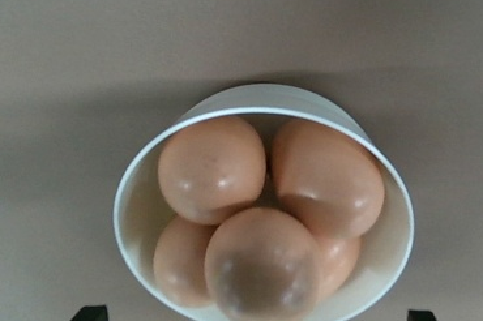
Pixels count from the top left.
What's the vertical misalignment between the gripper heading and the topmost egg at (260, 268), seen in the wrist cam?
1.2 cm up.
